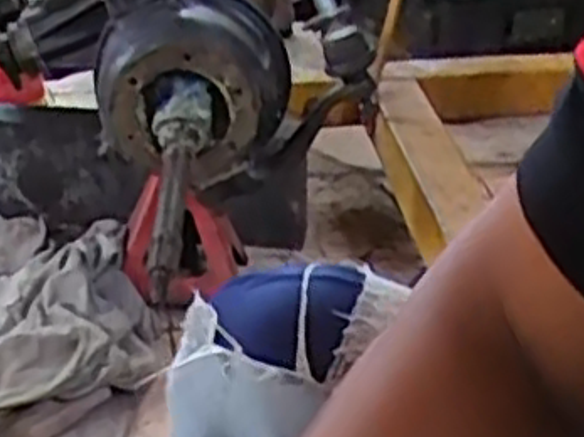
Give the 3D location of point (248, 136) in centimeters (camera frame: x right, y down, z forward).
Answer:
(-3.9, -7.2, 91.6)

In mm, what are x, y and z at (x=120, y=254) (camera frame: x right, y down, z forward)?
(-187, 39, 1120)

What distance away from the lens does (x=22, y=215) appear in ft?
4.198

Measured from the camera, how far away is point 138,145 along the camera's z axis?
91.1 centimetres

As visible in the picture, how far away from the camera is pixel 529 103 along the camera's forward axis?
135.7 centimetres

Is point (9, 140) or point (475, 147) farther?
point (475, 147)

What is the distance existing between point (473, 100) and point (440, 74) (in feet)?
0.175

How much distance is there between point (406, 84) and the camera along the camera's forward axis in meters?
1.276

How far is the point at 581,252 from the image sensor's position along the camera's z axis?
0.306m

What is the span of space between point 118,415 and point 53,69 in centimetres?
44.7

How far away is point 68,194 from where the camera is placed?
4.216ft

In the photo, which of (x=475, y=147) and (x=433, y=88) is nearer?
(x=433, y=88)

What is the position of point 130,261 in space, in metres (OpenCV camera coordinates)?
(-0.175, 0.047, 1.115)

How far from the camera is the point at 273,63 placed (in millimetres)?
907

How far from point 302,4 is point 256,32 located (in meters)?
0.880

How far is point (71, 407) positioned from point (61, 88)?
1.789 ft

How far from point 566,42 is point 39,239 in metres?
0.747

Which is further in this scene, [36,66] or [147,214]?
[36,66]

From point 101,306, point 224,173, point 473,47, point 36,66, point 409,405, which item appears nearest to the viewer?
point 409,405

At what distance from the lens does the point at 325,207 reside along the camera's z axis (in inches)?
53.15

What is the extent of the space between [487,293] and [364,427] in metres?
0.059

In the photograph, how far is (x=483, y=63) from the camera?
4.410 ft

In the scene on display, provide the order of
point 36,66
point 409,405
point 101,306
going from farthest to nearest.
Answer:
point 36,66 → point 101,306 → point 409,405
